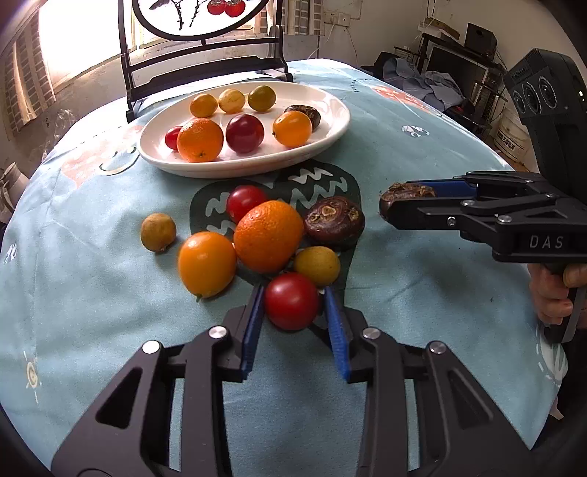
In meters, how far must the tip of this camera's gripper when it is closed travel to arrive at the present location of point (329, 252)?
0.032

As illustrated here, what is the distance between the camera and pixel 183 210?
0.167 meters

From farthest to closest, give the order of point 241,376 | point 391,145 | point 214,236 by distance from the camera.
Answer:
point 391,145 → point 214,236 → point 241,376

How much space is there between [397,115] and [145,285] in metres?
0.409

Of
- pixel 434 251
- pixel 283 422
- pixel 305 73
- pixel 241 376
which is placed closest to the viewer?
pixel 241 376

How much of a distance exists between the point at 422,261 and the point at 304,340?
0.352 feet

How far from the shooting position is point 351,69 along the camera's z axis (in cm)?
53.6

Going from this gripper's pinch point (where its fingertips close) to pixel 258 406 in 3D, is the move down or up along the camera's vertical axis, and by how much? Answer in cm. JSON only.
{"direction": "down", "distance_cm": 5.6}

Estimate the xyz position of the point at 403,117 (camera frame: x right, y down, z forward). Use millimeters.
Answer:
(186, -195, 313)

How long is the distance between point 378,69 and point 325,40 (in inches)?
13.05

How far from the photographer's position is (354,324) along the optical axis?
0.086 m

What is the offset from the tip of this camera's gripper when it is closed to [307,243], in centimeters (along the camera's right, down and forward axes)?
(1.0, -2.7, 2.3)

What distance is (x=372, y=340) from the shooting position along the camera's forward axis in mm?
71

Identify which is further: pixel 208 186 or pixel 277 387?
pixel 208 186

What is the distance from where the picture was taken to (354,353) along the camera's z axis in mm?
71

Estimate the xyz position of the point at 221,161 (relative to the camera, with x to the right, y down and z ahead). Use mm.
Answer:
(-53, -52, 156)

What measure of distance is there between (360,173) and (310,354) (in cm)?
17.0

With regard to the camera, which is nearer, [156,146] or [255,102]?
[156,146]

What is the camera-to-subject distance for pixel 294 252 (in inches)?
5.13

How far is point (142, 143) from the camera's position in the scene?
194mm

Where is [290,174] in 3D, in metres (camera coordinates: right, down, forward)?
(-0.003, -0.052, 0.198)

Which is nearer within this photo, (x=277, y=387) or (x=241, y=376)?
(x=241, y=376)

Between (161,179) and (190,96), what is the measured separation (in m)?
0.185

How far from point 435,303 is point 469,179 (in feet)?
0.311

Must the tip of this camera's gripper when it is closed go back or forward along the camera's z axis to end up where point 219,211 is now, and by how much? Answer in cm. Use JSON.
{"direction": "forward", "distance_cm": 4.1}

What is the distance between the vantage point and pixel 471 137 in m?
0.334

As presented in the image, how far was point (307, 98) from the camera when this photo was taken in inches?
11.64
